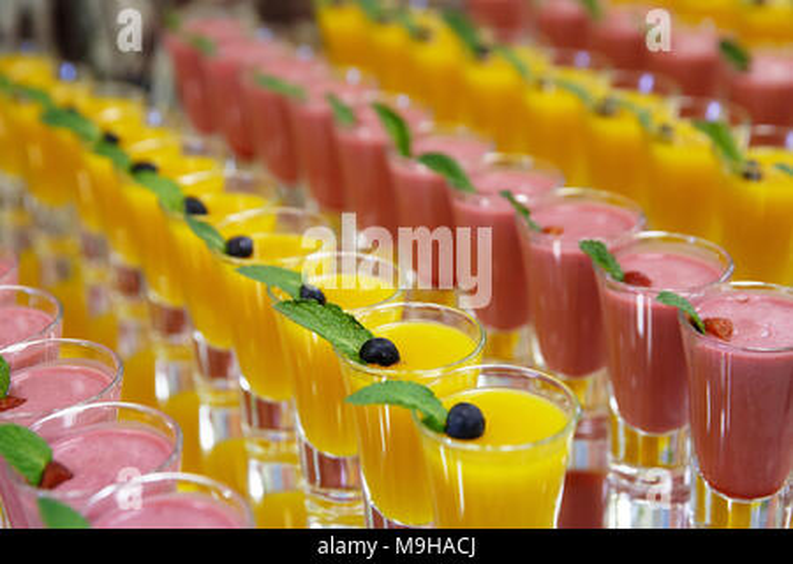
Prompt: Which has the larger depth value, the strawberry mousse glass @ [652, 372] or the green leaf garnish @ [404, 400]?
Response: It would be the strawberry mousse glass.

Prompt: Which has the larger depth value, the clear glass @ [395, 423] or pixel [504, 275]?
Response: It would be pixel [504, 275].

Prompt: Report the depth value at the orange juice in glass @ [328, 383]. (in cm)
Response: Depth: 55.4 cm.

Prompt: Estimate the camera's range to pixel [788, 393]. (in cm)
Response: 50.7 cm or so.

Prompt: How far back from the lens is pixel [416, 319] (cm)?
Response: About 55.1 cm from the camera.

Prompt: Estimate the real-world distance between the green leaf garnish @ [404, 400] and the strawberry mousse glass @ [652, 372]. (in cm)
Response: approx 12.5 cm

